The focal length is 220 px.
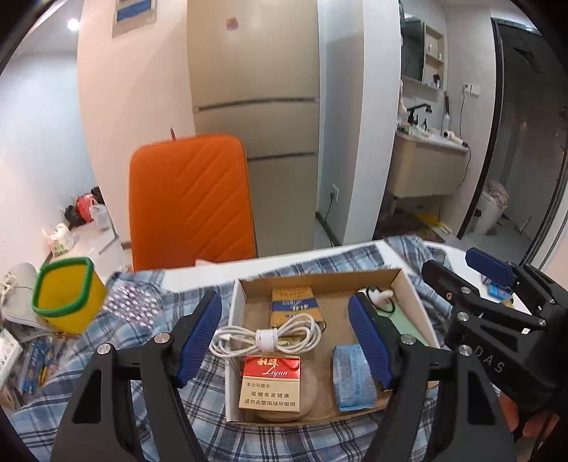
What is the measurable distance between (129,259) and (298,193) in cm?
142.6

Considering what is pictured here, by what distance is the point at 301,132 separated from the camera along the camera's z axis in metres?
0.848

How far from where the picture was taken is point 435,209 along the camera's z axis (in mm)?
1783

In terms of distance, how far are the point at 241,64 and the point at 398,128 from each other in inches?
37.83

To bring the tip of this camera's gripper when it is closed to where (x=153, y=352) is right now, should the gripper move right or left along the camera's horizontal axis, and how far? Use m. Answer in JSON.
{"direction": "left", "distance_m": 0.050}

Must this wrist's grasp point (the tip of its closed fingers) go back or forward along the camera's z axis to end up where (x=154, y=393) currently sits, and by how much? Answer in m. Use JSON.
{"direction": "back", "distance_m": 0.083}

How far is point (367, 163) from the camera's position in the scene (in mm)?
1080

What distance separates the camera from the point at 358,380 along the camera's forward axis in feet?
0.611

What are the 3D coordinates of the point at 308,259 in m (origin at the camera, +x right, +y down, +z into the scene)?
(0.045, 0.039, 0.379)

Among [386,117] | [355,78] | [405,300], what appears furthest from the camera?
[386,117]

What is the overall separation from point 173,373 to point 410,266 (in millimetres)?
405

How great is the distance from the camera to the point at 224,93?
678 millimetres

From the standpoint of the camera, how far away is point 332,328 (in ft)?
0.862

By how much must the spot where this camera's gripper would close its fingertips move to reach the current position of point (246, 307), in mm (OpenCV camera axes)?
(-50, 62, 158)

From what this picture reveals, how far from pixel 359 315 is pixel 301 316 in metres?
0.115

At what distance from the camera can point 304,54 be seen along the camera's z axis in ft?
2.088

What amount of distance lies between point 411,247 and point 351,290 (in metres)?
0.172

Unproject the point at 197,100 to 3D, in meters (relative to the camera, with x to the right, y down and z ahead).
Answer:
(-0.326, -0.522, 0.671)

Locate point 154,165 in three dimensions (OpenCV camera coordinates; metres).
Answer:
(-0.325, -0.181, 0.460)

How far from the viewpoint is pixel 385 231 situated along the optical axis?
5.379 ft

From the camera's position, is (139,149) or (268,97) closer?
(139,149)

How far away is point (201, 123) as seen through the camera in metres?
0.730

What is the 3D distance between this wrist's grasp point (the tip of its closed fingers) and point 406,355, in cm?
8.2

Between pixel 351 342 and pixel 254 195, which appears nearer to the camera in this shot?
pixel 351 342

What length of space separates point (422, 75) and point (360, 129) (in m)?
1.002

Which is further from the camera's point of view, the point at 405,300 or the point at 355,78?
the point at 355,78

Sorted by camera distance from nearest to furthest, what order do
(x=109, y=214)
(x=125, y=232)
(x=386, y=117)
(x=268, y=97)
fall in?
(x=268, y=97)
(x=386, y=117)
(x=109, y=214)
(x=125, y=232)
